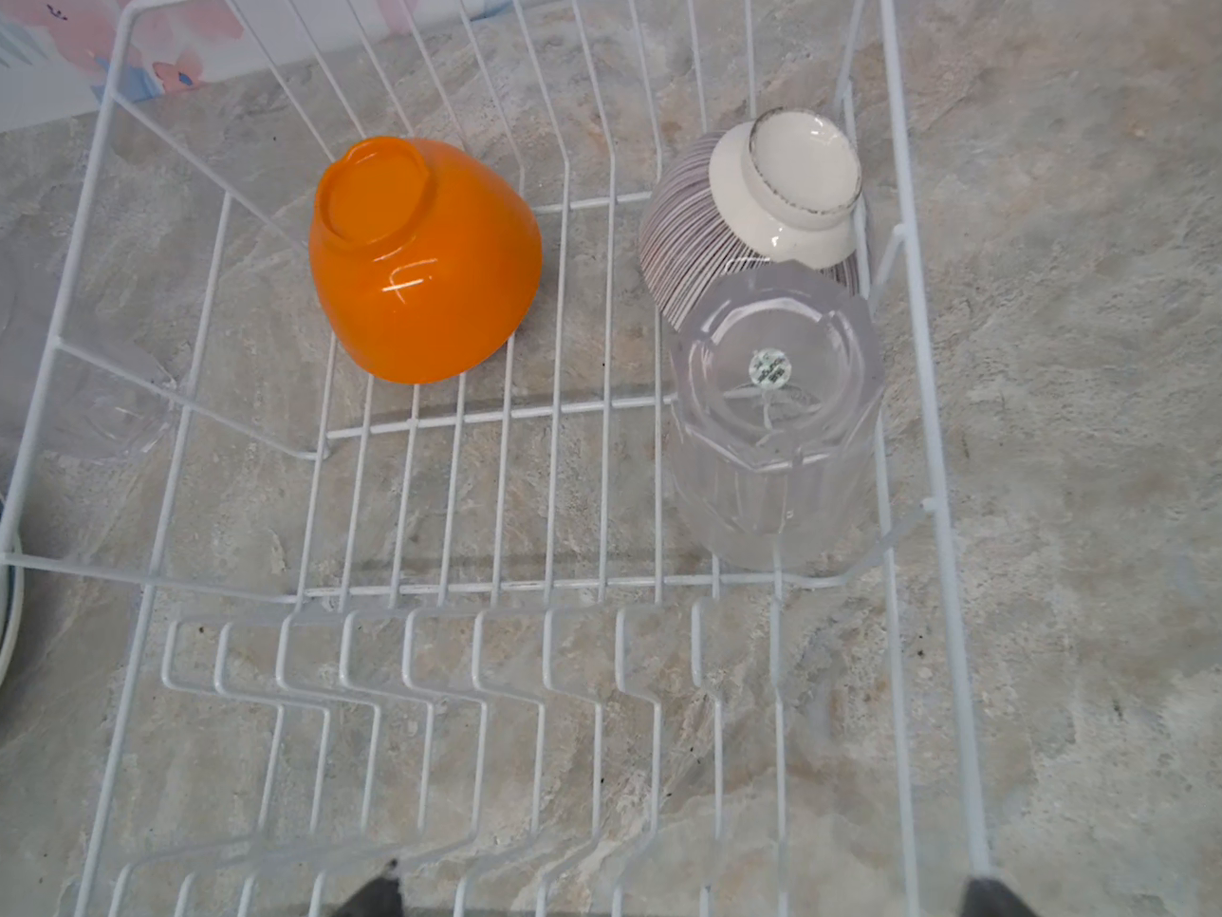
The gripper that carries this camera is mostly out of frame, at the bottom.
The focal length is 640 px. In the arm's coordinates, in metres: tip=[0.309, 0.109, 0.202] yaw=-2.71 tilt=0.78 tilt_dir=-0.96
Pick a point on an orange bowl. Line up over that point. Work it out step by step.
Orange bowl: at (421, 262)
Spot straight below the gripper: (750, 812)
Gap right in the picture ≈ -0.133 m
Gap up in the picture ≈ 0.220 m
Picture right, in the arm's axes = (cos(yaw), sin(yaw)) = (cos(-2.71), sin(-2.71)) = (-0.908, -0.418)
Picture up, in the arm's axes = (-sin(yaw), cos(yaw)) = (0.418, -0.908)
Move = gap right × picture right + gap up × picture up = -0.133 × (-0.908, -0.418) + 0.220 × (0.418, -0.908) = (0.213, -0.144) m
Target = tip + move = (0.309, 0.109) + (0.213, -0.144) = (0.522, -0.035) m
Length of the move = √(0.213² + (-0.144)²) = 0.257 m
Already lined up (within 0.02 m)? 0.257 ≥ 0.02, so no
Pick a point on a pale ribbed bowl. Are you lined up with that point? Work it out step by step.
Pale ribbed bowl: at (758, 212)
Spot straight below the gripper: (750, 812)
Gap right in the picture ≈ 0.015 m
Gap up in the picture ≈ 0.215 m
Picture right, in the arm's axes = (cos(yaw), sin(yaw)) = (cos(-2.71), sin(-2.71)) = (-0.908, -0.418)
Picture up, in the arm's axes = (-sin(yaw), cos(yaw)) = (0.418, -0.908)
Move = gap right × picture right + gap up × picture up = 0.015 × (-0.908, -0.418) + 0.215 × (0.418, -0.908) = (0.076, -0.201) m
Target = tip + move = (0.309, 0.109) + (0.076, -0.201) = (0.385, -0.092) m
Length of the move = √(0.076² + (-0.201)²) = 0.215 m
Lined up (within 0.02 m)? 0.215 ≥ 0.02, so no
